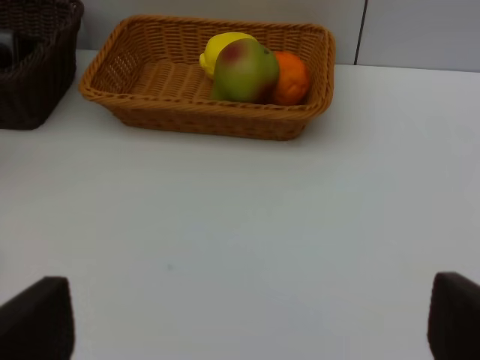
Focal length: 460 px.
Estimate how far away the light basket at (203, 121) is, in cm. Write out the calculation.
True span ≈ 30.3 cm
Opposite edges: (85, 70), (333, 84)
Apparent span = √((333 − 85)² + (84 − 70)²) = 248 px
Depth = focal length × true span ÷ apparent span = 460 × 30.3 ÷ 248 = 56.2 cm
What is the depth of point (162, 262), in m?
0.454
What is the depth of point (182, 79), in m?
0.656
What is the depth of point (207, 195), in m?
0.513
